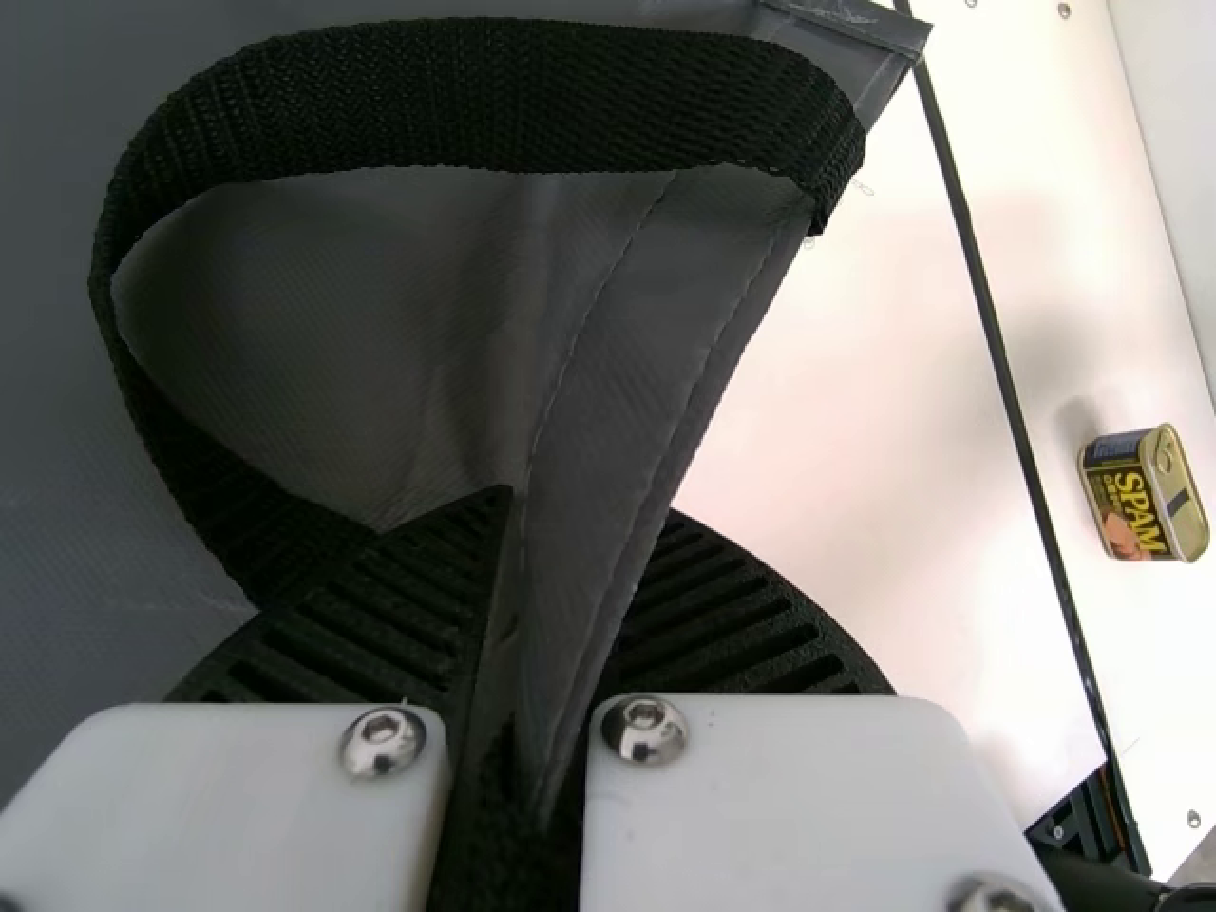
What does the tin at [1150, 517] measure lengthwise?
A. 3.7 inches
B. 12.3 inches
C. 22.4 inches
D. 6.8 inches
A.
